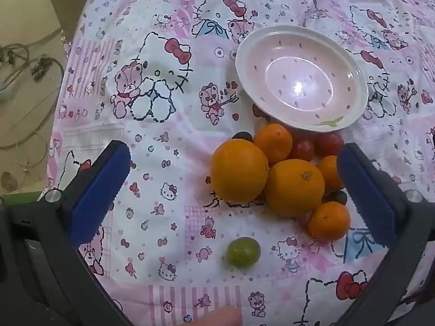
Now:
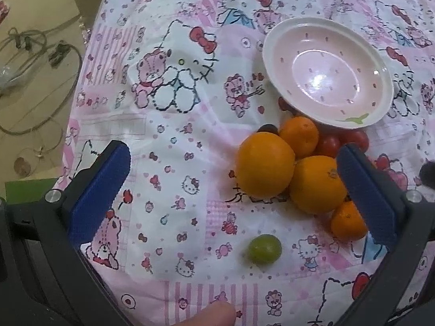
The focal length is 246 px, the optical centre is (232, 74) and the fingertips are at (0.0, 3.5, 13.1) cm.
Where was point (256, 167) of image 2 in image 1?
[231, 173]
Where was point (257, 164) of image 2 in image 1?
[232, 170]
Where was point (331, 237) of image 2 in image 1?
[310, 238]
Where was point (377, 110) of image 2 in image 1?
[352, 113]
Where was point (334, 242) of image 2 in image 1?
[314, 243]
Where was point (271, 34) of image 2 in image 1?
[244, 43]
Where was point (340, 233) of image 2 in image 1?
[319, 234]
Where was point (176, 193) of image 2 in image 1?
[155, 199]
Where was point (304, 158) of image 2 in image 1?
[278, 163]
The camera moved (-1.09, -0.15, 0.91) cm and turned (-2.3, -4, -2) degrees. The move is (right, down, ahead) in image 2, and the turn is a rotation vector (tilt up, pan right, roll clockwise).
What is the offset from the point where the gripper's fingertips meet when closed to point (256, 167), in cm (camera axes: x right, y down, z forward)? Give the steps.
Match in image 1: (231, 173)
Lens distortion: too large to triangulate
Depth by eye ≈ 19.8 cm
Right of the camera ≈ 2.0 cm
Down from the camera ≈ 8.0 cm
Offset = (right, down, depth) − fingertips = (2.0, 8.0, 19.8) − (0.0, 3.5, 13.1) = (2.0, 4.5, 6.7) cm
Between the fingers? no
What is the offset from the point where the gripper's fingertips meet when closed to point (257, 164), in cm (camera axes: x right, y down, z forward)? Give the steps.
Match in image 1: (232, 170)
Lens distortion: too large to triangulate
Depth by eye ≈ 19.9 cm
Right of the camera ≈ 2.1 cm
Down from the camera ≈ 7.7 cm
Offset = (right, down, depth) − fingertips = (2.1, 7.7, 19.9) − (0.0, 3.5, 13.1) = (2.1, 4.2, 6.8) cm
Between the fingers? no
